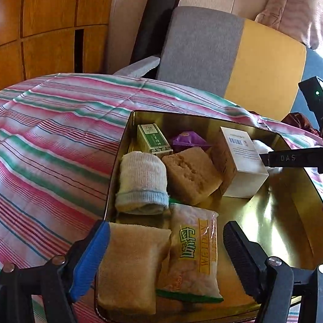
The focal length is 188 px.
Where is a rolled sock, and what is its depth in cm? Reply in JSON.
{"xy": [142, 184], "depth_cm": 18.9}
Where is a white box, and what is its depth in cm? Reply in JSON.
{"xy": [242, 163], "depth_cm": 22.2}
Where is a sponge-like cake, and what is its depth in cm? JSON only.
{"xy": [190, 173], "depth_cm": 22.4}
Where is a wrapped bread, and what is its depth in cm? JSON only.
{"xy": [127, 267], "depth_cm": 11.9}
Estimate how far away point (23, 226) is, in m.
0.17
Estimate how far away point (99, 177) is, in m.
0.24
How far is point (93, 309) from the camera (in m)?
0.13
